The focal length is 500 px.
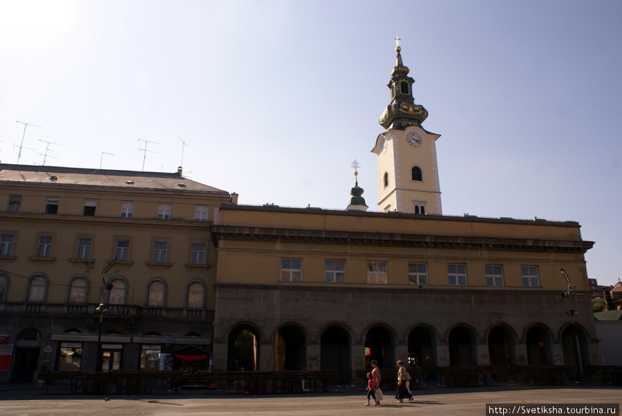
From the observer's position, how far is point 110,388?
25.5 m

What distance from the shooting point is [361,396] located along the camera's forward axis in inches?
910

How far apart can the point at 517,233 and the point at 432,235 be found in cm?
713

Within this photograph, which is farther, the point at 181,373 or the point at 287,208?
the point at 287,208

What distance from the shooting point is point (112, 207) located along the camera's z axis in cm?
3747

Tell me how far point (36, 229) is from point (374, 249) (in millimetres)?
24714

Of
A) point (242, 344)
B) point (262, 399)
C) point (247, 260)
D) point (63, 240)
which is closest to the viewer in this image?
point (262, 399)

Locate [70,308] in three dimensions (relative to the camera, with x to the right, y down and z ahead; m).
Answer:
(-16.75, 7.01, 34.53)

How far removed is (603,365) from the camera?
107 feet

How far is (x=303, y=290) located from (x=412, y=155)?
116ft

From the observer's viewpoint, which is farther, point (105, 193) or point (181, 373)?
point (105, 193)

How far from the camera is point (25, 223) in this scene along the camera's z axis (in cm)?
3650

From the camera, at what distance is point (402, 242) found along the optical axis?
1292 inches

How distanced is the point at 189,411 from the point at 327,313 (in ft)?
46.3

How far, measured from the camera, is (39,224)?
3653 cm

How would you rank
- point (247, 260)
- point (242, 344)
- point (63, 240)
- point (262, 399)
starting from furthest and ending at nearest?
point (242, 344) → point (63, 240) → point (247, 260) → point (262, 399)

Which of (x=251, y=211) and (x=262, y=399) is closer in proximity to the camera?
(x=262, y=399)

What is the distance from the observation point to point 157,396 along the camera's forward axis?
2348 cm

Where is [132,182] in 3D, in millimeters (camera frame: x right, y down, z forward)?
(-14322, -2022, 39688)

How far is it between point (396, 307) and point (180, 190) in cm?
1866

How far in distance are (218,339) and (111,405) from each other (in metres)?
10.2

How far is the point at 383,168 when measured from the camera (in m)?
65.1

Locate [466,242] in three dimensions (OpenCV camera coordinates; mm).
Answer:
(10546, 2362, 33500)
